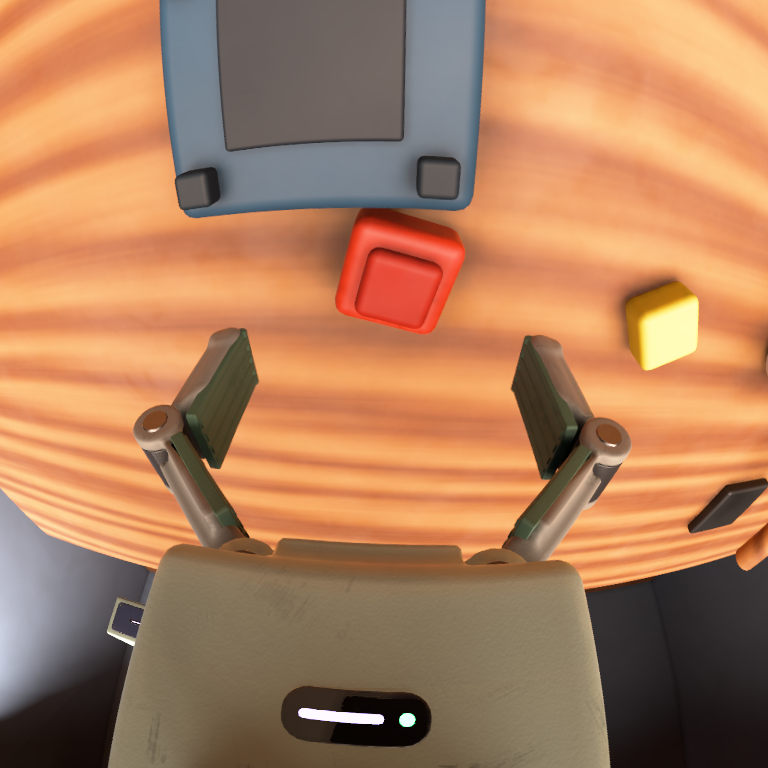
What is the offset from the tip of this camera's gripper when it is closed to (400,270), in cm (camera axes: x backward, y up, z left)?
(0.5, 3.0, -0.6)

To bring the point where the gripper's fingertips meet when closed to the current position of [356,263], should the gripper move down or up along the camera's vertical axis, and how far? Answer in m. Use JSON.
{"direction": "up", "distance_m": 0.035}

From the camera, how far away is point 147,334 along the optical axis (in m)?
0.193

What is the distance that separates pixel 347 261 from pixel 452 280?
41 millimetres

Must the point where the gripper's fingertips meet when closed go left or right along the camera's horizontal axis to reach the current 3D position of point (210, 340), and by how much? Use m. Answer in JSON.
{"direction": "left", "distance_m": 0.059}

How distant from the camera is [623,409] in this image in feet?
0.716

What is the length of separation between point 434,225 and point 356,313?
47 mm

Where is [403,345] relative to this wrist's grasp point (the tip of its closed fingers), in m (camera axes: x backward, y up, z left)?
(-0.058, 0.010, -0.010)

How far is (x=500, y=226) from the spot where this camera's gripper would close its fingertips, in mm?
77

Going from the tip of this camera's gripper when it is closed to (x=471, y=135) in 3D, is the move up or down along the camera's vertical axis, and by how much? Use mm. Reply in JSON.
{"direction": "up", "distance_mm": 63}

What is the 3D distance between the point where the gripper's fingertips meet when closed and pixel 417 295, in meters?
0.025

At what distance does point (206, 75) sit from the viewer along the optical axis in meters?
0.081

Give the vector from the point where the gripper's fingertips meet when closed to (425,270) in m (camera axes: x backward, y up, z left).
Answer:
(0.005, 0.030, -0.014)

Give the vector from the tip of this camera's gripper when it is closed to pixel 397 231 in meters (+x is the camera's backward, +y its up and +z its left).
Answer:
(0.005, 0.045, -0.005)

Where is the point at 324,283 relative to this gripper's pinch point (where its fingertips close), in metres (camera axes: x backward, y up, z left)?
(-0.037, 0.037, 0.027)

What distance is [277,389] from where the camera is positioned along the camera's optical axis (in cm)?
21.7

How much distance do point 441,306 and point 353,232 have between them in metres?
0.045

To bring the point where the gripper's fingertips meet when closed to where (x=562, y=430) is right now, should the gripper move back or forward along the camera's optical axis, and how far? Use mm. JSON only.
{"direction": "back", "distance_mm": 40}

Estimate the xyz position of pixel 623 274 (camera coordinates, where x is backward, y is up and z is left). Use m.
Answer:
(-0.160, 0.054, -0.117)

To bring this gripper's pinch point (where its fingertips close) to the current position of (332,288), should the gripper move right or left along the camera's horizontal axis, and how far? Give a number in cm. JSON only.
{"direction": "left", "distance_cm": 2.4}
